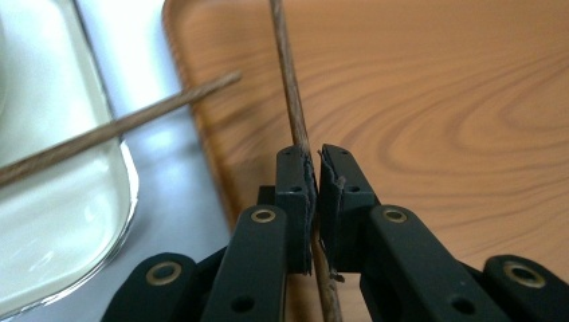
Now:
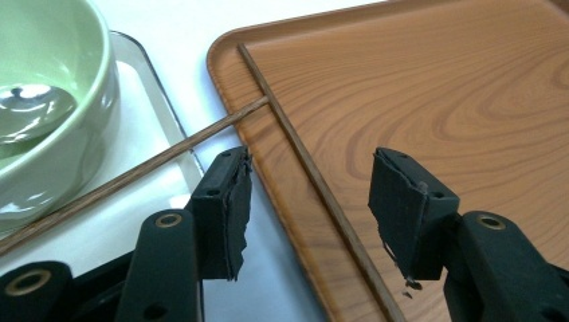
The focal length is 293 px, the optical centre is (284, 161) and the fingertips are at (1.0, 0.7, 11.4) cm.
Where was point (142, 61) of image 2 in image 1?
[68, 1]
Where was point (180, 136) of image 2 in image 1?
[106, 116]
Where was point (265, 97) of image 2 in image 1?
[236, 71]
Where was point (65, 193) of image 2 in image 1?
out of view
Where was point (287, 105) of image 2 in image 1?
[267, 85]
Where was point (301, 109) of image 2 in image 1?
[284, 92]
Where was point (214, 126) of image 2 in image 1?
[156, 108]
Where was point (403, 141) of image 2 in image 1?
[408, 148]
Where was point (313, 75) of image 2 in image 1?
[304, 49]
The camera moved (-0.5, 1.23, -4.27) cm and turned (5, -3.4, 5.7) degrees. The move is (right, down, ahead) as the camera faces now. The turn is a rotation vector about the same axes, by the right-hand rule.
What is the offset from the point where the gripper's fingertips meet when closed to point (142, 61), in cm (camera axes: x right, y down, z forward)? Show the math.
Match in image 1: (68, 1)
Lens distortion: small
Corrected for the turn = (68, 1) rotated by (-5, 3.4, -5.7) degrees = (89, 58)
Parallax in x = 89 - 142 = -53 px
Pixels from centre = 89 - 284 = -195 px
Depth = (focal length * move right - pixels from centre * move ahead) / parallax = (293 * (-0.5) - (-195) * (-4.27)) / (-53) = (-146.5 - 832.65) / (-53) = -979.15 / (-53) = 18.5 cm
Right of the camera = (x - centre x) * depth / focal length = (142 - 284) * 18.5 / 293 = -9.0 cm
Down from the camera = (y - centre y) * depth / focal length = (61 - 161) * 18.5 / 293 = -6.3 cm
From the fingertips = (right, down, depth) - fingertips = (-9.0, -6.3, 18.5) - (1.0, 0.7, 11.4) = (-10.0, -7.0, 7.1) cm
If I closed now, would that point be between the fingertips? no
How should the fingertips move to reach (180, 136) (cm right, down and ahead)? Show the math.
Match in image 1: (106, 116)
Lens distortion: small
Corrected for the turn = (106, 116) rotated by (-5, 3.4, -5.7) degrees = (128, 159)
Parallax in x = 128 - 180 = -52 px
Pixels from centre = 128 - 284 = -156 px
Depth = (focal length * move right - pixels from centre * move ahead) / parallax = (293 * (-0.5) - (-156) * (-4.27)) / (-52) = (-146.5 - 666.12) / (-52) = -812.62 / (-52) = 15.6 cm
Right of the camera = (x - centre x) * depth / focal length = (180 - 284) * 15.6 / 293 = -5.5 cm
Down from the camera = (y - centre y) * depth / focal length = (136 - 161) * 15.6 / 293 = -1.3 cm
From the fingertips = (right, down, depth) - fingertips = (-5.5, -1.3, 15.6) - (1.0, 0.7, 11.4) = (-6.5, -2.0, 4.2) cm
If I closed now, would that point be between the fingertips? no
